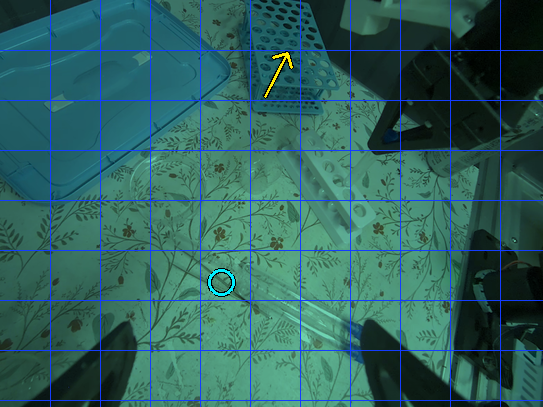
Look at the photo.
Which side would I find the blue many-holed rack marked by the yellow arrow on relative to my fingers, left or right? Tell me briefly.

My answer: right.

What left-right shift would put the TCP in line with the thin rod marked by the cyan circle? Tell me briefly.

0.028 meters left.

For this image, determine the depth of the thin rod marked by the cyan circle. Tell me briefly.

Somewhere near 0.268 meters.

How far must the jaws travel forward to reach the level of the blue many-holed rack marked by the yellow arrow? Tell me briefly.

About 0.360 meters.

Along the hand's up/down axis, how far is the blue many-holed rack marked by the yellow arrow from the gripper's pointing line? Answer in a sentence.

Moving 0.125 meters up aligns it.

